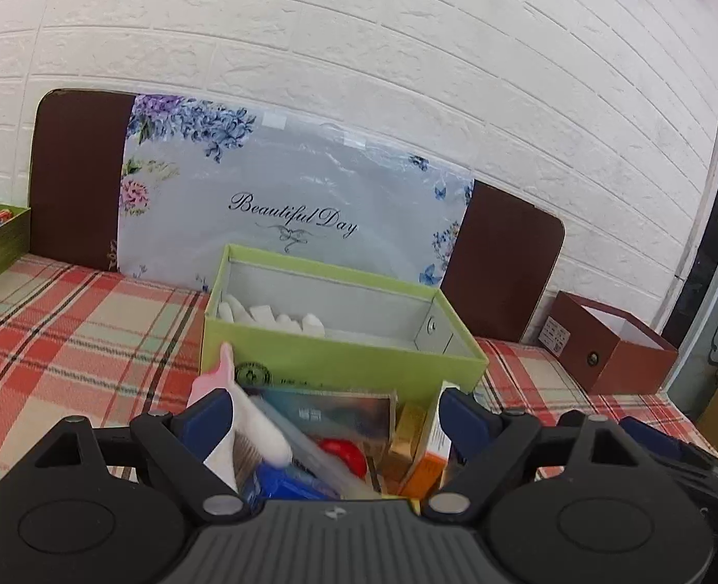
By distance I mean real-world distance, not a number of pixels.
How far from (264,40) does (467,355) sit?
46.1 cm

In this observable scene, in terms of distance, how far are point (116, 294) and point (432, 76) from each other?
0.516 meters

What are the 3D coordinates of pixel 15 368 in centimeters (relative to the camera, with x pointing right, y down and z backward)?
(-32.4, 7.1, -24.9)

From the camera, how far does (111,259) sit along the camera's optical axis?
0.465m

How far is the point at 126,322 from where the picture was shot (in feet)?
1.247

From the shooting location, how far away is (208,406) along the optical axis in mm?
113

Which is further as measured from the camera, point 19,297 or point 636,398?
point 636,398

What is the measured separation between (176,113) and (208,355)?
31.4 centimetres

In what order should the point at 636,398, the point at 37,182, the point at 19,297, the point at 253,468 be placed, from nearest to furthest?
1. the point at 253,468
2. the point at 19,297
3. the point at 37,182
4. the point at 636,398

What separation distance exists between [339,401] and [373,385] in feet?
0.261

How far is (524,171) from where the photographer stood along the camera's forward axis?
55.8cm

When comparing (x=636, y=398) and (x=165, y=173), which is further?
(x=636, y=398)

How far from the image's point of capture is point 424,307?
20.17 inches

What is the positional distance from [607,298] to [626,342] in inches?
9.83

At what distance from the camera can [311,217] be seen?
50.3 centimetres

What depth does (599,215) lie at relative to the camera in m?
0.624

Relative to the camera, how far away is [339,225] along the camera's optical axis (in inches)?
20.25

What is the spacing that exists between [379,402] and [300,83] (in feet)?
1.321

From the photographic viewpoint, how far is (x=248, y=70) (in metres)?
0.424

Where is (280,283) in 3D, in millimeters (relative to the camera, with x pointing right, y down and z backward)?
(-94, -10, -458)

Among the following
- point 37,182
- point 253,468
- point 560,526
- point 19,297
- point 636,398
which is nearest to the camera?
point 560,526

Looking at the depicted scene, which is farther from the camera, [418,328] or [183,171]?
[418,328]

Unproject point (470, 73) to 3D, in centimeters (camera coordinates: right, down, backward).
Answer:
(16.6, -31.7, -47.7)
